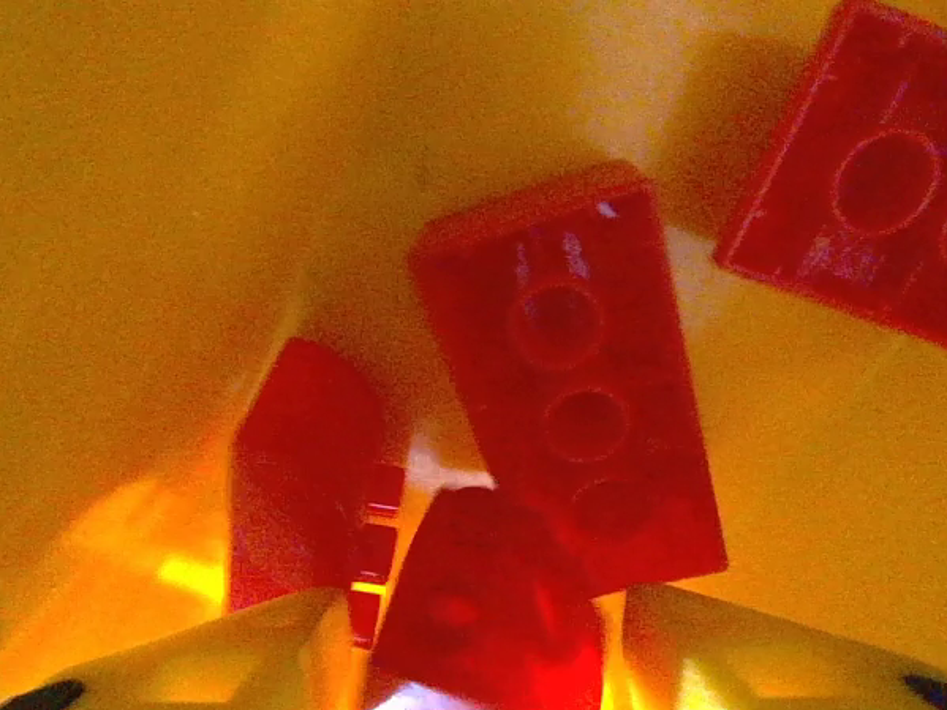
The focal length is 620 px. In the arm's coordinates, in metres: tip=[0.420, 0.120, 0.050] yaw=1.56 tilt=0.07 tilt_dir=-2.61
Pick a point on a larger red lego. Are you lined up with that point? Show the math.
Larger red lego: pixel (859, 217)
Spot straight below the gripper: (490, 494)
Error right in the picture ≈ 0.048 m
Error up in the picture ≈ 0.058 m
Picture right, in the arm's axes = (cos(yaw), sin(yaw)) = (cos(1.56), sin(1.56)) = (0.011, 1.000)
Picture up, in the arm's axes = (-sin(yaw), cos(yaw)) = (-1.000, 0.011)
Move = error right × picture right + error up × picture up = 0.048 × (0.011, 1.000) + 0.058 × (-1.000, 0.011) = (-0.057, 0.049) m
Target = tip + move = (0.420, 0.120) + (-0.057, 0.049) = (0.363, 0.169) m
Length of the move = √((-0.057)² + 0.049²) = 0.075 m
Lined up (within 0.02 m)? 0.075 ≥ 0.02, so no
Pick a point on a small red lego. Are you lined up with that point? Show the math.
Small red lego: pixel (310, 522)
Spot straight below the gripper: (490, 494)
Error right in the picture ≈ -0.026 m
Error up in the picture ≈ 0.014 m (measured in the arm's xy plane; from this camera angle, the point appears below the landing spot)
Picture right, in the arm's axes = (cos(yaw), sin(yaw)) = (cos(1.56), sin(1.56)) = (0.011, 1.000)
Picture up, in the arm's axes = (-sin(yaw), cos(yaw)) = (-1.000, 0.011)
Move = error right × picture right + error up × picture up = -0.026 × (0.011, 1.000) + 0.014 × (-1.000, 0.011) = (-0.014, -0.026) m
Target = tip + move = (0.420, 0.120) + (-0.014, -0.026) = (0.406, 0.094) m
Length of the move = √((-0.014)² + (-0.026)²) = 0.030 m
Lined up (within 0.02 m)? 0.030 ≥ 0.02, so no
